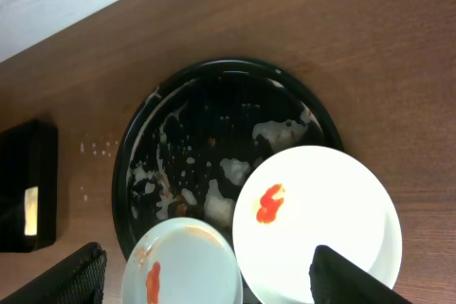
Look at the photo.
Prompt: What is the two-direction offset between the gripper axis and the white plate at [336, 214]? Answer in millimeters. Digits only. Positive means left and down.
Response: -141, 135

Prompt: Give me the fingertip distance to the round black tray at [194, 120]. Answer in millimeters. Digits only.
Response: 380

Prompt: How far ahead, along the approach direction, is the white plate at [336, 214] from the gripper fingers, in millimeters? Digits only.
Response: 203

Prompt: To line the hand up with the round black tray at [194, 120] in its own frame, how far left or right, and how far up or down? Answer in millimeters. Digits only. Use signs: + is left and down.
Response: 19, 87

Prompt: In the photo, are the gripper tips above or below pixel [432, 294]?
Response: above

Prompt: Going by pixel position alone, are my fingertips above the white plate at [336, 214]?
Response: no

